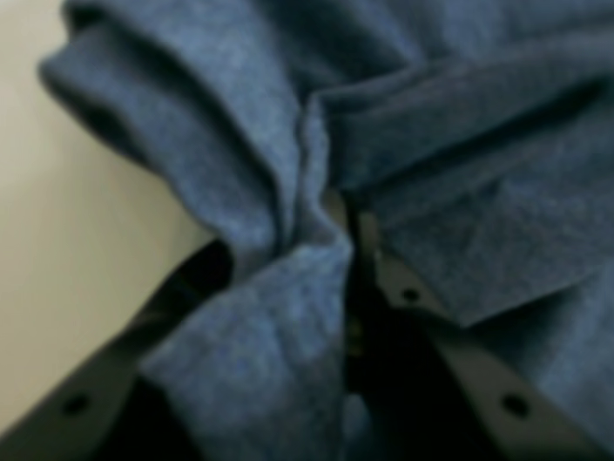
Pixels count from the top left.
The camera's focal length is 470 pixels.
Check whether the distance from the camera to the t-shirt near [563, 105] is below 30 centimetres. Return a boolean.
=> true
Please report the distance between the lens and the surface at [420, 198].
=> 11.9 centimetres
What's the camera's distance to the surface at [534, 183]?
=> 12.1 centimetres
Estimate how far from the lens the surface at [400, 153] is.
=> 11.6 centimetres
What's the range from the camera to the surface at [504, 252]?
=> 11.9 centimetres
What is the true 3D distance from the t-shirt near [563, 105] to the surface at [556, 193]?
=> 2.3 centimetres
